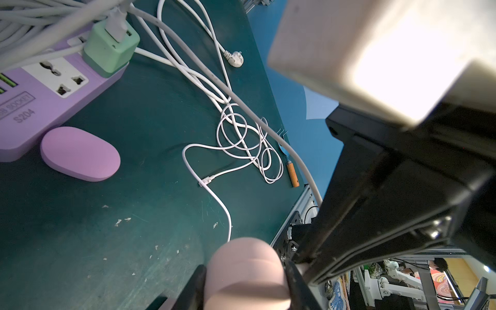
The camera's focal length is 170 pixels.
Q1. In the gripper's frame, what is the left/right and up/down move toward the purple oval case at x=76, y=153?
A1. 15.6 cm left, 2.8 cm up

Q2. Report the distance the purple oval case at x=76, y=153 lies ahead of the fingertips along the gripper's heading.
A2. 8.8 cm

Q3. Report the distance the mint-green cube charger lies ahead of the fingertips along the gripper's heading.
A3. 13.5 cm

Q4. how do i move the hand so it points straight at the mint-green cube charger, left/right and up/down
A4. 13.3 cm left, 10.4 cm up

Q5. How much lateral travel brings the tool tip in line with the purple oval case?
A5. 15.6 cm left

